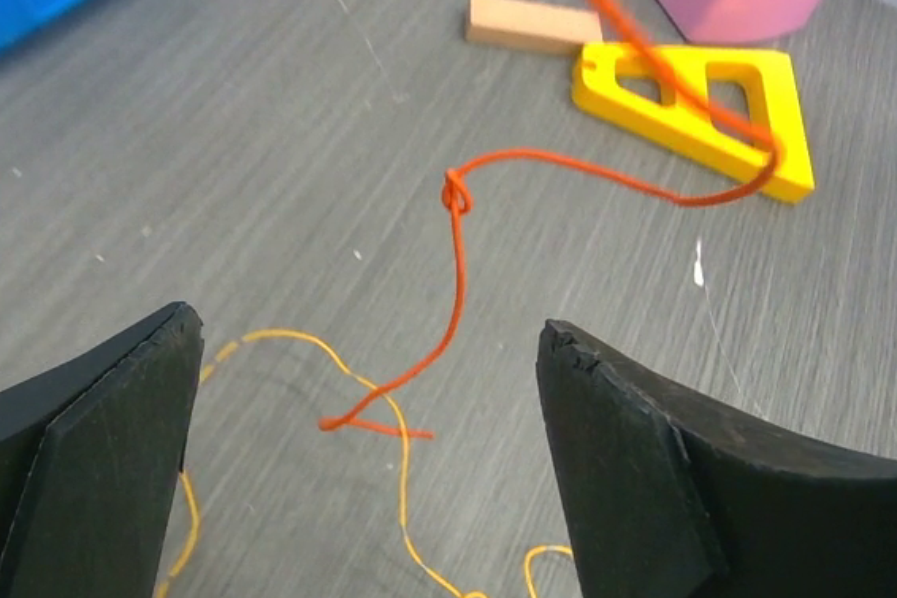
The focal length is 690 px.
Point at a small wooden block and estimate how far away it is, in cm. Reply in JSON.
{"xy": [514, 24], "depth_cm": 37.4}
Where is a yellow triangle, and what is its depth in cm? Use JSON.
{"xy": [664, 121], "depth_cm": 35.1}
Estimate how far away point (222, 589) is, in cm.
23.2
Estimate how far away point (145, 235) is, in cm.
29.3
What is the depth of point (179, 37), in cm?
35.1
